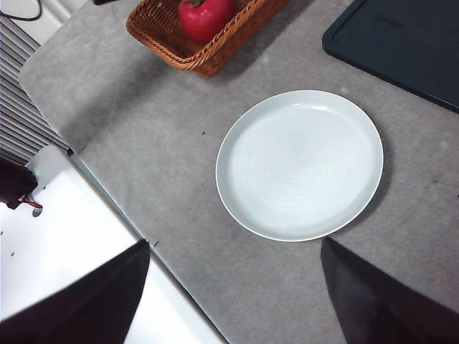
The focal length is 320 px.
**Question:** What is the lateral distance, with direction, from the gripper tips to the dark tray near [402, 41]?
(A) right: 20 cm (B) left: 20 cm
**Answer:** (A) right: 20 cm

**Question:** Tell me how to nudge the arm so it's aiming right at the tomato.
(A) right: 4 cm; down: 11 cm (B) left: 4 cm; up: 11 cm (C) left: 4 cm; down: 11 cm (D) right: 4 cm; up: 11 cm
**Answer:** (B) left: 4 cm; up: 11 cm

**Question:** Depth to the tomato, please.
(A) 82 cm (B) 43 cm (C) 23 cm (D) 12 cm
**Answer:** (B) 43 cm

**Question:** Which direction, left or right, aligns the end effector with the white plate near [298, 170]?
(A) left (B) right
**Answer:** (B) right

**Question:** Depth to the white plate, please.
(A) 22 cm (B) 63 cm (C) 37 cm
**Answer:** (C) 37 cm

**Question:** I need the approach-axis distance from the fingertips to the dark tray.
(A) 31 cm (B) 9 cm (C) 59 cm (D) 17 cm
**Answer:** (A) 31 cm

**Question:** wrist view, how much up or down to line the jaws with the dark tray?
(A) up: 8 cm (B) down: 8 cm
**Answer:** (A) up: 8 cm

